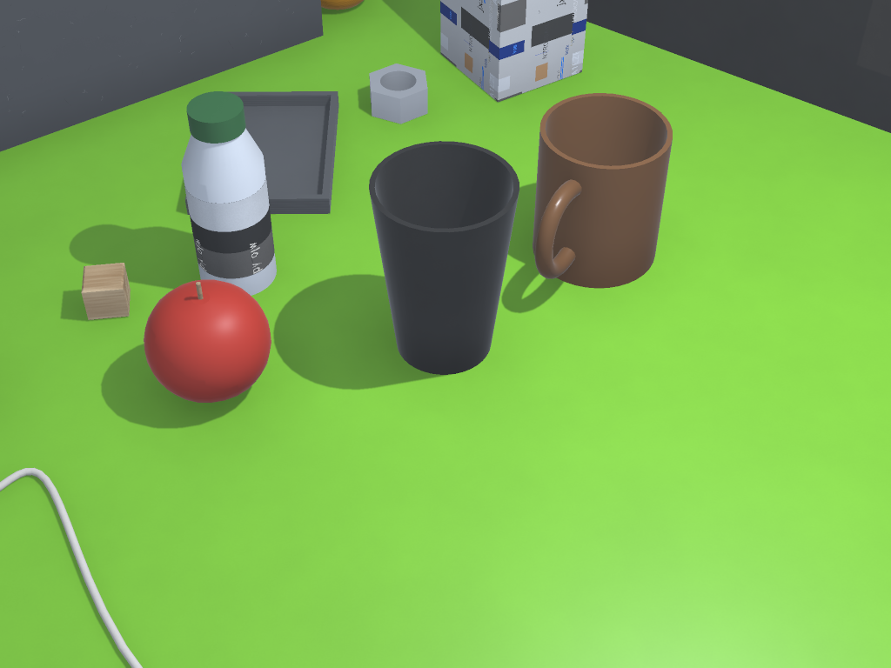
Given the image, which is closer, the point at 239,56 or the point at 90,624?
the point at 90,624

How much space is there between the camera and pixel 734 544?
624 mm

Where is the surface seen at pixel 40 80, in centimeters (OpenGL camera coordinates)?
(-26.4, 16.6, -84.3)

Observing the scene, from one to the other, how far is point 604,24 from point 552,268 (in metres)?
0.461

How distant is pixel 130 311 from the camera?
74.2cm

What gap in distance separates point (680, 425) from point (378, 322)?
0.591ft

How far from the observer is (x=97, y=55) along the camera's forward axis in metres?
0.857

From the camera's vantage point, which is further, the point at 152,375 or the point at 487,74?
the point at 487,74

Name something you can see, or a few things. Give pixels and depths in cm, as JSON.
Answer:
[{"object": "cup", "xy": [444, 263], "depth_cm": 63.9}, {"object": "nut", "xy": [398, 93], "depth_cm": 87.0}]

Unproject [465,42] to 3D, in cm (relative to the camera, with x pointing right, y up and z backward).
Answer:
(1.4, 20.5, -90.5)

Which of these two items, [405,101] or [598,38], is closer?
[405,101]

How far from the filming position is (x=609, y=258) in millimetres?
743

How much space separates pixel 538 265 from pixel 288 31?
33.5 centimetres

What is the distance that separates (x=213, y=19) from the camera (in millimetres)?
897

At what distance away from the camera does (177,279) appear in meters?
0.763

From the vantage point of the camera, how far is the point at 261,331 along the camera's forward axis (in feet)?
2.193

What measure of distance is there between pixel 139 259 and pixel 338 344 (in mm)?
144

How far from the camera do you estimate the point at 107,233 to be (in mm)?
794
